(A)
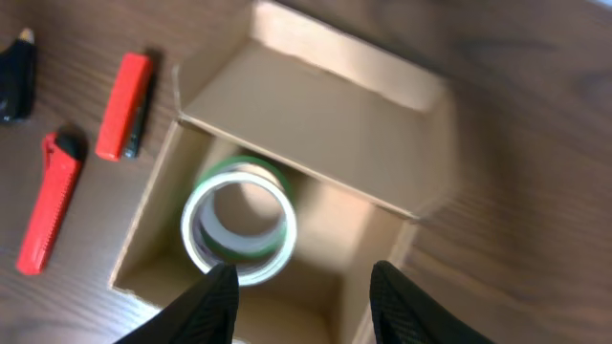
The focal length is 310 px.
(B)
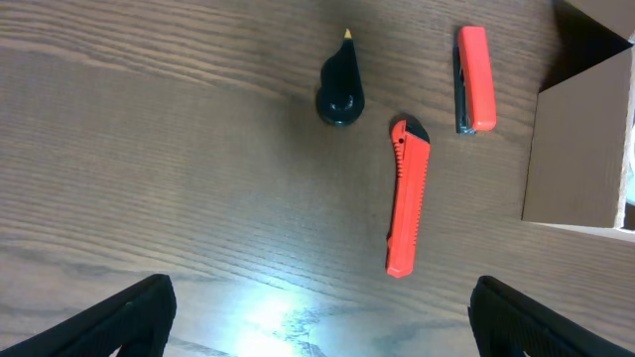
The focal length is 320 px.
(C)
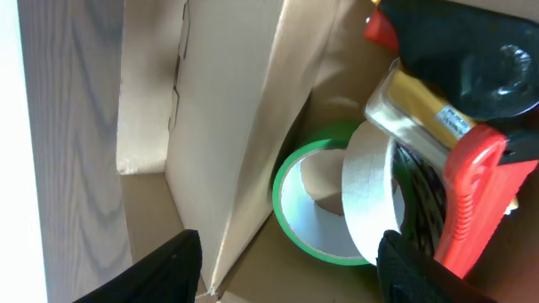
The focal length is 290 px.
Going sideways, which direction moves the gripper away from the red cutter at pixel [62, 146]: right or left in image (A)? right
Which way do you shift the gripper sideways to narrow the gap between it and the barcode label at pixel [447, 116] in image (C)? right
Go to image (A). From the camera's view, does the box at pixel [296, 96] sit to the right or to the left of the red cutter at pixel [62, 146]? right
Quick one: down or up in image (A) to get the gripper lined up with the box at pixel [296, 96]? up
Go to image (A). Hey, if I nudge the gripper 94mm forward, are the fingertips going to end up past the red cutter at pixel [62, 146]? no
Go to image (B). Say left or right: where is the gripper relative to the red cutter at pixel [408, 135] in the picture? left
